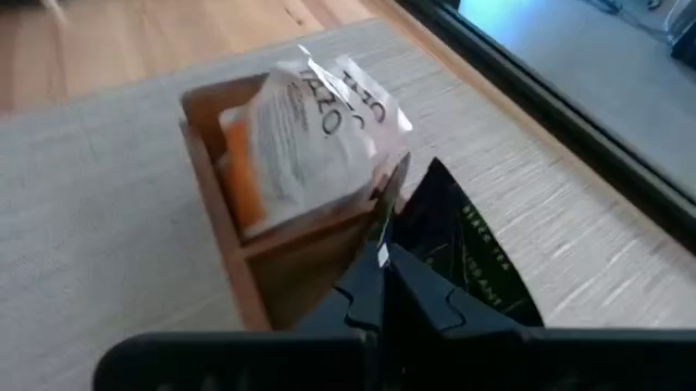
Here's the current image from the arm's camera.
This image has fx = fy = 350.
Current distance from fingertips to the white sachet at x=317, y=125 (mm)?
about 62 mm

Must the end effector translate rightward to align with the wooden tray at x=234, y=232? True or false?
false

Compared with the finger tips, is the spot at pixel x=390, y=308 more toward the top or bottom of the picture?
bottom

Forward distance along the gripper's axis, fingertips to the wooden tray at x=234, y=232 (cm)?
about 3.2 cm

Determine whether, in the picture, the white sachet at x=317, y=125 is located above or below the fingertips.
above

